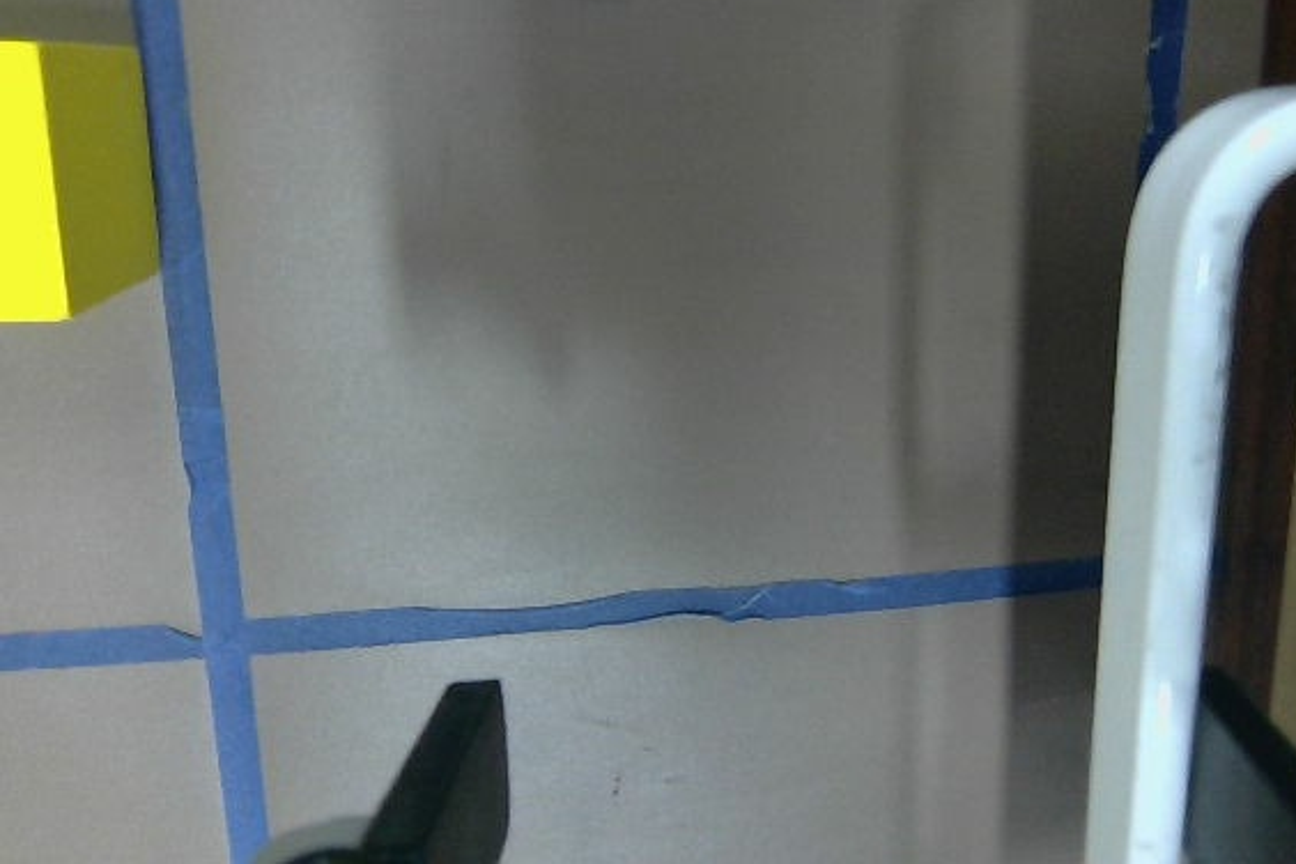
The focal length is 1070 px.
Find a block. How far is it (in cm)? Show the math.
Pixel: (79, 230)
Endpoints: (79, 44), (79, 311)
Size in pixels = 311 - 44 = 267 px
Actual size ≈ 5.1 cm
Depth = focal length * actual size / size in pixels = 1070 * 5.1 / 267 = 20.4 cm
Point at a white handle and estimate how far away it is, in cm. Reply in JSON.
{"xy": [1207, 184], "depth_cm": 15.1}
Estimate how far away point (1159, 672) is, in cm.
15.5
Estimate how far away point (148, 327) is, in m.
0.25
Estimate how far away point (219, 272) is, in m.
0.25
